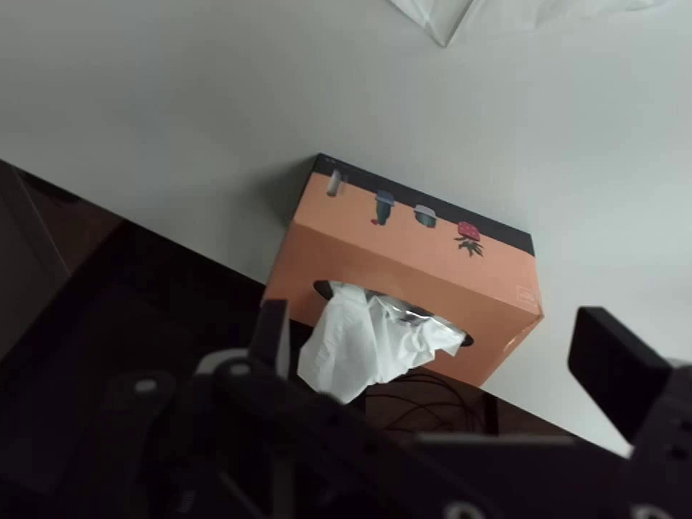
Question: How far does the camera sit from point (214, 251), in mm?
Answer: Depth: 639 millimeters.

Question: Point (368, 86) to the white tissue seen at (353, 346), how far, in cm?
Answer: Close to 23.3 centimeters.

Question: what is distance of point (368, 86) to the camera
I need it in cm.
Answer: Around 48.0 centimeters.

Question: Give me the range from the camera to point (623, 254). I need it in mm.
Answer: It's about 551 millimeters away.

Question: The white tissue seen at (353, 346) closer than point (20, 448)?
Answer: yep

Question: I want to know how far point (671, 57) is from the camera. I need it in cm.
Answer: It's 42.8 centimeters away.

